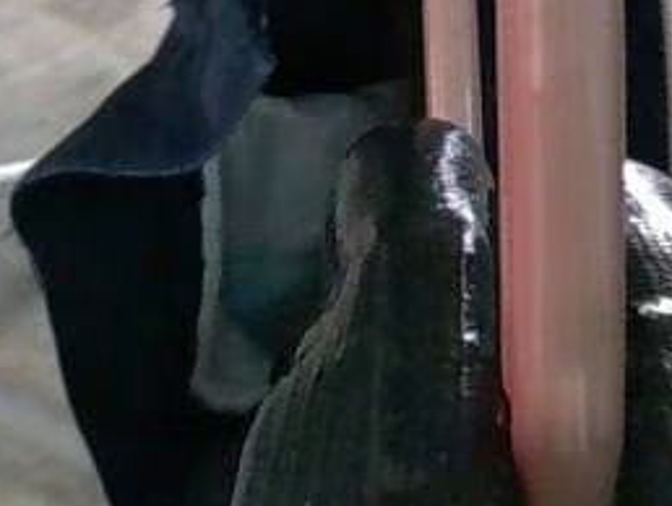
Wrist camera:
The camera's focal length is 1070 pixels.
How far into the scene is the spot at pixel (488, 426), counting from the camera?
[a] 10.2cm
[b] 17.7cm
[c] 30.5cm
[d] 5.9cm
[d]
The spot at pixel (16, 379) vs the spot at pixel (665, 181), which is nearer the lens?
[a] the spot at pixel (16, 379)
[b] the spot at pixel (665, 181)
[b]
What's the straight distance from the spot at pixel (6, 322) over to the spot at pixel (488, 426)?
[a] 55.8cm
[b] 35.4cm
[c] 87.9cm
[d] 22.4cm
[c]
Give the depth of the spot at pixel (509, 24) relative to the camera.
[a] 6.1cm
[b] 10.2cm
[c] 16.9cm
[d] 28.2cm
[a]
